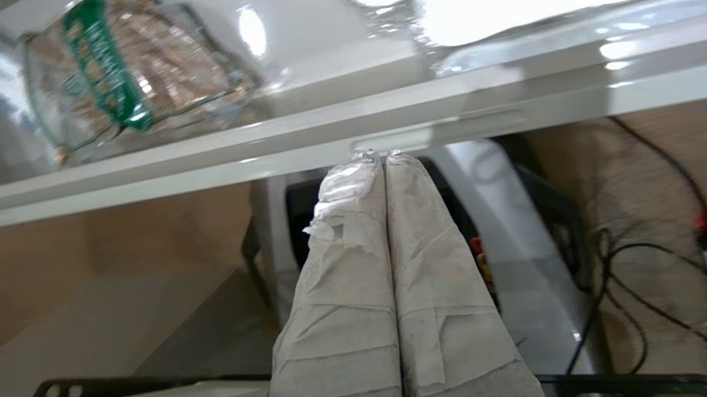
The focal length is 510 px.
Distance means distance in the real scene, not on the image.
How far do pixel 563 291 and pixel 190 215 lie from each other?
0.90 m

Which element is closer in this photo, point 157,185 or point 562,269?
point 157,185

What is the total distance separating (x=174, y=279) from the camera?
138.5 centimetres

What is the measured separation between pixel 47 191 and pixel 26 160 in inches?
14.31

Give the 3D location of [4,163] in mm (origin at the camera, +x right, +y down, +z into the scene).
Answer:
(-597, -59, 852)

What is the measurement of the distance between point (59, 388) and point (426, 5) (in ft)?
2.09

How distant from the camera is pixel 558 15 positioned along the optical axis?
442 mm

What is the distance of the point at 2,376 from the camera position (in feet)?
3.46

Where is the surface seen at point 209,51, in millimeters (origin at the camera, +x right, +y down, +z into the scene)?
(-165, -169, 584)

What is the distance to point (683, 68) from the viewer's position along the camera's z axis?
27.7 centimetres

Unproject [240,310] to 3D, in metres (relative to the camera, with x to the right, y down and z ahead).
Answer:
(-0.270, 0.269, 1.217)

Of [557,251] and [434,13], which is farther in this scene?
[557,251]

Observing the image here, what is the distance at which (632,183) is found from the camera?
901 millimetres

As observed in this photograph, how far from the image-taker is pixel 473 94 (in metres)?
0.34

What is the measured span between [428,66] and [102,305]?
1.16 m

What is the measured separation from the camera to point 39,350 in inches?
44.81

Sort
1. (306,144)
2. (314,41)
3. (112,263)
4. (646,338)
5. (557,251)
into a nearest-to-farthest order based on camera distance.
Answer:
(306,144), (314,41), (557,251), (646,338), (112,263)

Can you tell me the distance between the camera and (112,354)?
104.6 cm

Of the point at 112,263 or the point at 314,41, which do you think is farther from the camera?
the point at 112,263

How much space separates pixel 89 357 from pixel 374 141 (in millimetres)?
985

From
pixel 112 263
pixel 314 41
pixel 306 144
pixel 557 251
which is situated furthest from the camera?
pixel 112 263

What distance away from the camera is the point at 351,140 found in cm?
36.4

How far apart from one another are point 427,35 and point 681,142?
0.59 meters
